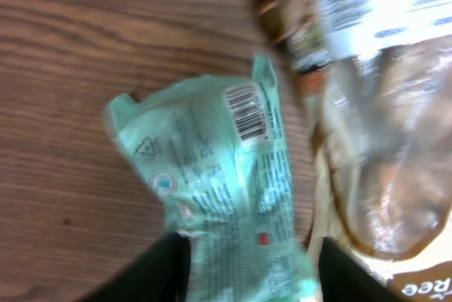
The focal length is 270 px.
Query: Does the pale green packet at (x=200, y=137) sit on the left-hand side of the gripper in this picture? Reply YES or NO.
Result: YES
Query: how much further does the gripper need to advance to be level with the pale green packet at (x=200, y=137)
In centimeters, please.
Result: 4.2cm
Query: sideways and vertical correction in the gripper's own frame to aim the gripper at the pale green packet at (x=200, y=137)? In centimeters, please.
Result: left: 2.3cm, up: 2.4cm
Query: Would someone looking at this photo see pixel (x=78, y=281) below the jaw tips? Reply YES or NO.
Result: YES
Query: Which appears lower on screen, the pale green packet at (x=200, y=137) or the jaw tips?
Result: the jaw tips
